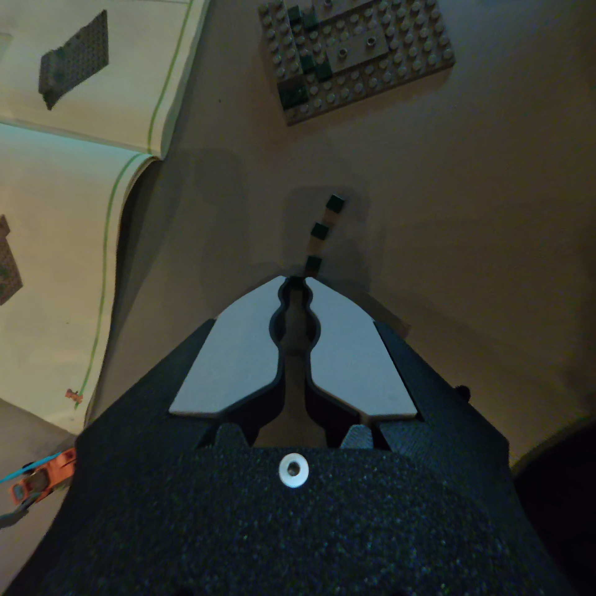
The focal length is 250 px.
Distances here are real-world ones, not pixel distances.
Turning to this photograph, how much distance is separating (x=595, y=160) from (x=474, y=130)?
0.196 feet

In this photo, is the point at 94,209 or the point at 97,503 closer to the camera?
the point at 97,503

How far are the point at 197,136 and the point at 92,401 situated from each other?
188 millimetres

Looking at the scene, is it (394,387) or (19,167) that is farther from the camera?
(19,167)

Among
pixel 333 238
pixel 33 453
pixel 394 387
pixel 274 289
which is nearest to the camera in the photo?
pixel 394 387

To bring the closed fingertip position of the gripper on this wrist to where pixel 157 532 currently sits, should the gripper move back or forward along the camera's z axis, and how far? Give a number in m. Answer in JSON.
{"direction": "back", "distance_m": 0.103}

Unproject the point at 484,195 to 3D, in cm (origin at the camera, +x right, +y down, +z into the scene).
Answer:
(10.0, -5.5, 13.4)

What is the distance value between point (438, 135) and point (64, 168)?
0.731ft

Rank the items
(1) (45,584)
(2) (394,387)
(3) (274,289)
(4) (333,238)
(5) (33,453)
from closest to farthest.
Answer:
1. (1) (45,584)
2. (2) (394,387)
3. (3) (274,289)
4. (4) (333,238)
5. (5) (33,453)

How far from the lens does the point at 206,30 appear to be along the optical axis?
0.535 ft

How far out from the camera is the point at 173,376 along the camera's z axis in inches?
2.84

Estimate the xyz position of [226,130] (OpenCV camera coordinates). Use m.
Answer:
(-0.045, -0.106, 0.159)

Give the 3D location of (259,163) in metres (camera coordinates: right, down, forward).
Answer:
(-0.024, -0.083, 0.155)

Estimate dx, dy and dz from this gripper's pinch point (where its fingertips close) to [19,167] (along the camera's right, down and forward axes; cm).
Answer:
(-17.4, -7.3, 1.4)

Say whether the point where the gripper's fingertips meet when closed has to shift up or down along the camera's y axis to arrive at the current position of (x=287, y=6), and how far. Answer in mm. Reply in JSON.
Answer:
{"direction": "up", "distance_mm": 171}

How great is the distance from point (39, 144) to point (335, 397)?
237 millimetres

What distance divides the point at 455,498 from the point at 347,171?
0.15 m

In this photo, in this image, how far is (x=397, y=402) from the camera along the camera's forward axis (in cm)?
6.7

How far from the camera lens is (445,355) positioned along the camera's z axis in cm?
13.5

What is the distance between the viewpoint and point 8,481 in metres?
0.18

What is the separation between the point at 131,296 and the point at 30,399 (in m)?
0.10

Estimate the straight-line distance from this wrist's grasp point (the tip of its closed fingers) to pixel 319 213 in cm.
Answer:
4.4

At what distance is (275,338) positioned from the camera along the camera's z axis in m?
0.10

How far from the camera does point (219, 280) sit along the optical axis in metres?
0.16

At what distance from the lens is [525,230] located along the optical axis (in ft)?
0.43

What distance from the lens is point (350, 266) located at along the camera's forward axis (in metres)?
0.14

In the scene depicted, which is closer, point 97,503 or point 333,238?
point 97,503
